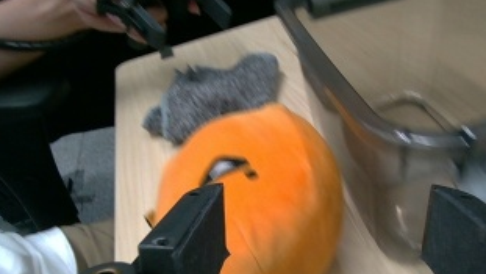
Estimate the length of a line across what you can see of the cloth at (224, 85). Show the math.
Physical size ≈ 17.5 cm
Opposite edges: (144, 122), (277, 62)
Apparent size = sqrt((277 - 144)^2 + (122 - 62)^2) = 146 px
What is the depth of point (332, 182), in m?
0.193
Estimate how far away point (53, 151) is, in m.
1.655
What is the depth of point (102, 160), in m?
1.543
